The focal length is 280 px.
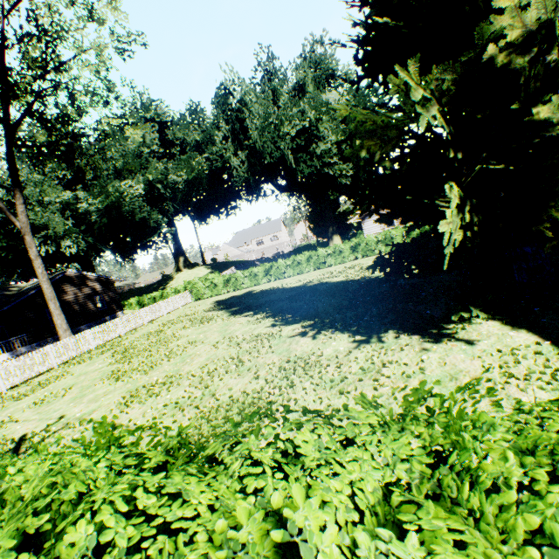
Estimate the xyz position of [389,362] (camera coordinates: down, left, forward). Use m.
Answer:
(1.80, -2.39, 6.05)

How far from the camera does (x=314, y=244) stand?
5459 cm

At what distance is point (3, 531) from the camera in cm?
149

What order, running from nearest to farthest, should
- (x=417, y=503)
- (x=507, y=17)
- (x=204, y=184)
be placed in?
(x=417, y=503)
(x=507, y=17)
(x=204, y=184)

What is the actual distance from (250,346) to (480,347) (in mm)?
6748

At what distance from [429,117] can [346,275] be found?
14059mm

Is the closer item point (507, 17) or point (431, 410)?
point (431, 410)

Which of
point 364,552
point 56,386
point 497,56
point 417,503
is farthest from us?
point 56,386

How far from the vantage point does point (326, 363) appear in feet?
22.7

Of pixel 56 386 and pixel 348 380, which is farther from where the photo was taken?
pixel 56 386

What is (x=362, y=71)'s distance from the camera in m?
7.53

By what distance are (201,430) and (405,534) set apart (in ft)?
17.0

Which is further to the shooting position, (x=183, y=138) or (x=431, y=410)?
(x=183, y=138)

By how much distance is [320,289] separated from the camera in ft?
54.5

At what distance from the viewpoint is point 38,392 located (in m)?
11.9

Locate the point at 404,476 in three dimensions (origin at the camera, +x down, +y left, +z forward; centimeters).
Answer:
(92, -58, 130)

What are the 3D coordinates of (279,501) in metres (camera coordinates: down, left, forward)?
(0.75, 0.00, 0.95)

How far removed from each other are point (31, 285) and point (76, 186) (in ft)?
54.4

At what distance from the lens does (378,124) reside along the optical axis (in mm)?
6336

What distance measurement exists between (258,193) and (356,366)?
101ft

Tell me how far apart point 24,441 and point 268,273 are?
70.5 feet

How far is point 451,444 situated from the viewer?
1284 millimetres

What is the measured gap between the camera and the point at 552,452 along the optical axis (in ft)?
3.84
